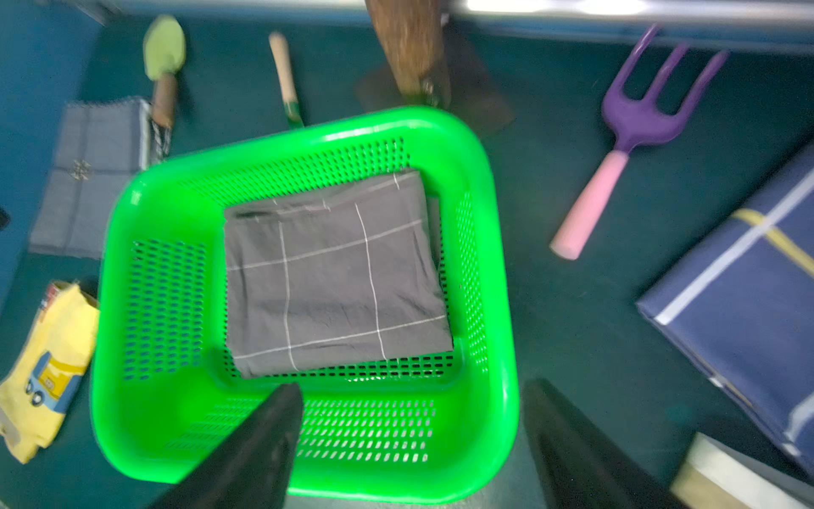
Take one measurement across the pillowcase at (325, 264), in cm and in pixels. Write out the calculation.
Real size ≈ 17.3 cm
Opposite edges: (312, 191), (343, 364)
Size in the image = √((343 − 312)² + (364 − 191)²) = 176 px
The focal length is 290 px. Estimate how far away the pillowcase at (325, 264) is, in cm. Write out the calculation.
Depth = focal length × real size ÷ size in the image = 290 × 17.3 ÷ 176 = 28.5 cm
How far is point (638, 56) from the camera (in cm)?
27.4
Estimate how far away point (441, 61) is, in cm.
25.3
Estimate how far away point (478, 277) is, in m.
0.212
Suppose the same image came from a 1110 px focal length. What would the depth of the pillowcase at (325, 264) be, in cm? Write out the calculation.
Depth = focal length × real size ÷ size in the image = 1110 × 17.3 ÷ 176 = 109.1 cm
